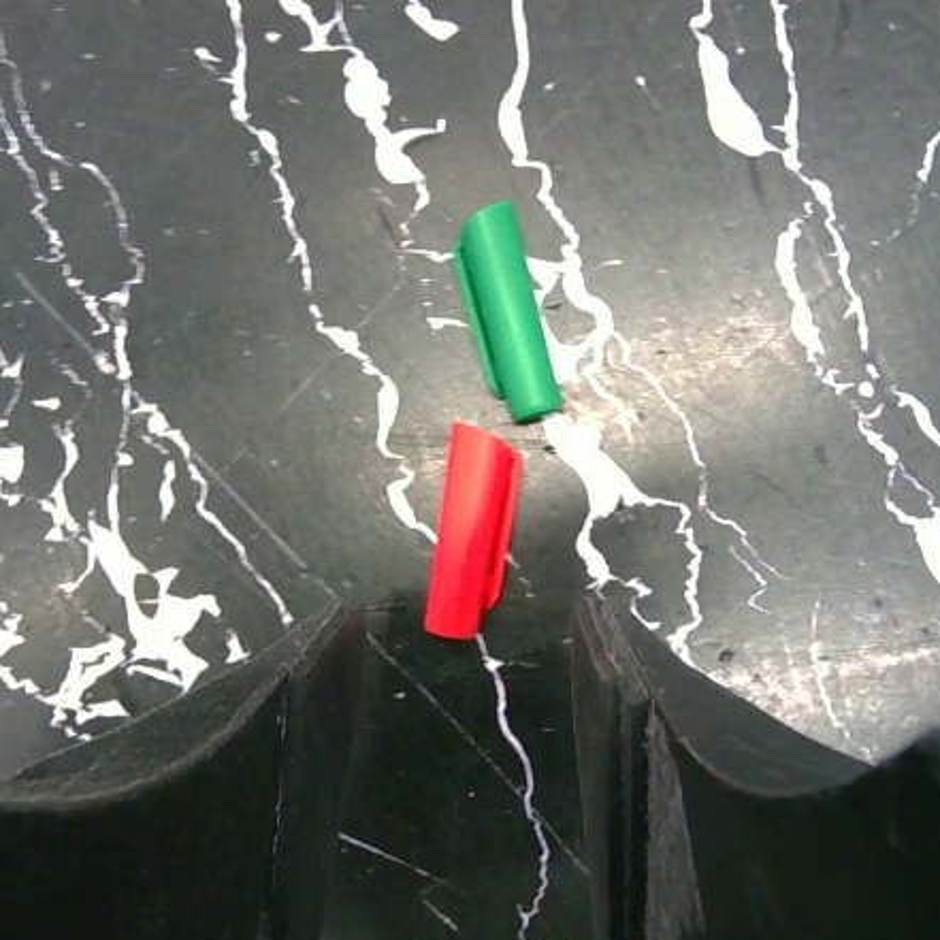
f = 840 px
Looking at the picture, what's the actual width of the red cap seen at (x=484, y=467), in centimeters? Probably around 1.4 centimeters.
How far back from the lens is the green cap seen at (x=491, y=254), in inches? It's 6.4 inches away.
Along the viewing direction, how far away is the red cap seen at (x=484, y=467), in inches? The red cap seen at (x=484, y=467) sits about 6.4 inches away.
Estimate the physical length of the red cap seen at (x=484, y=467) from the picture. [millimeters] 41 millimeters end to end.
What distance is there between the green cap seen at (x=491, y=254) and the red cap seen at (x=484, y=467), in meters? Straight line: 0.041 meters.
